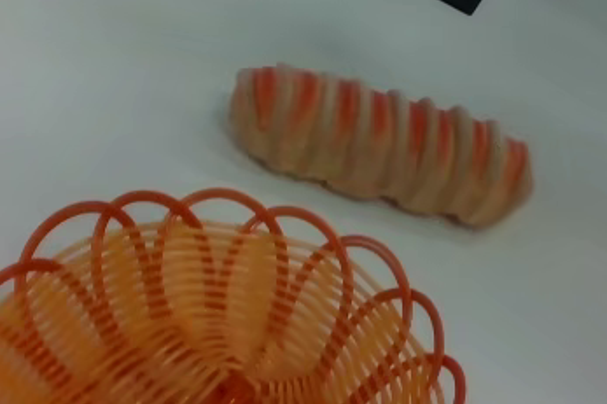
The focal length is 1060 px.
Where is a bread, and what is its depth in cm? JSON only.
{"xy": [383, 144], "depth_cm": 45.0}
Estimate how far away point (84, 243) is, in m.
0.322
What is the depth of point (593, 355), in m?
0.422
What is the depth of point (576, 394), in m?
0.399
